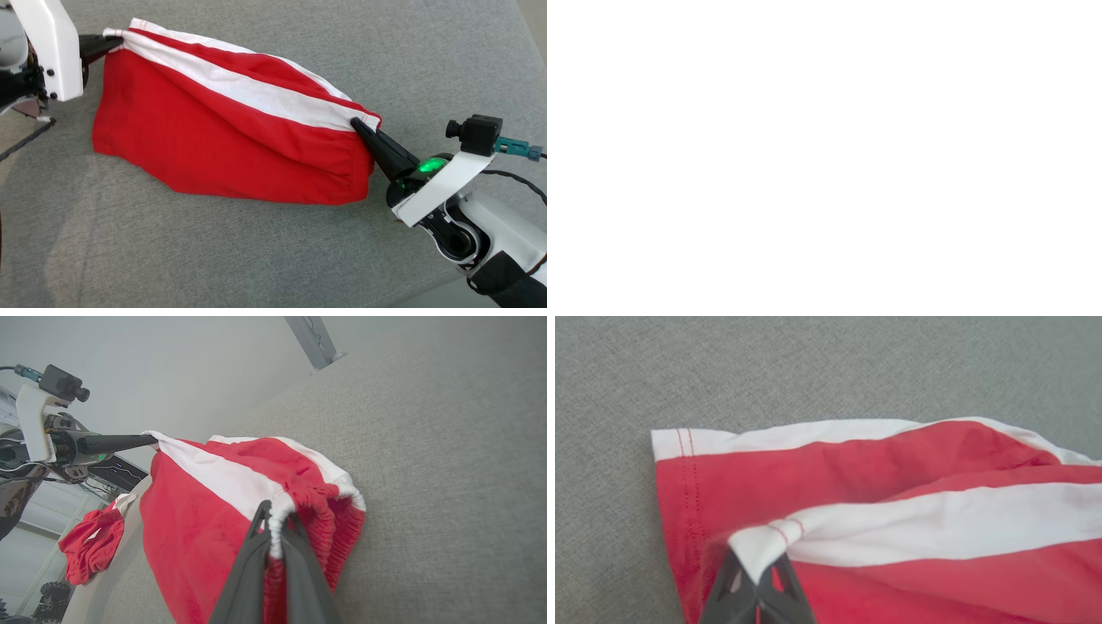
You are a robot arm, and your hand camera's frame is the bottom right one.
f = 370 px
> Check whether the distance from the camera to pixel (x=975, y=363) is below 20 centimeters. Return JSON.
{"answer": false}
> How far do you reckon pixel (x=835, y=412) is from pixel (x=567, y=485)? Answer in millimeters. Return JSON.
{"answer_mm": 155}
